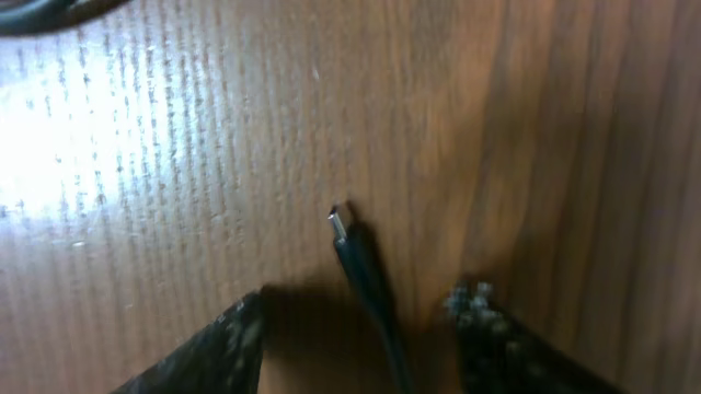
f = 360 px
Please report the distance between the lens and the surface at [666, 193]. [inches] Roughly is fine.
4 in.

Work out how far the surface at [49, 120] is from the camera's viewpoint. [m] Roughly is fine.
0.09 m.

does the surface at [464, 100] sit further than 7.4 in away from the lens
Nope.

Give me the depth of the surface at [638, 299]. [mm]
106 mm.

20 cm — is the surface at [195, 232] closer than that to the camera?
Yep.

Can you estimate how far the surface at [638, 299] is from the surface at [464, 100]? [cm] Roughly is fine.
8 cm.

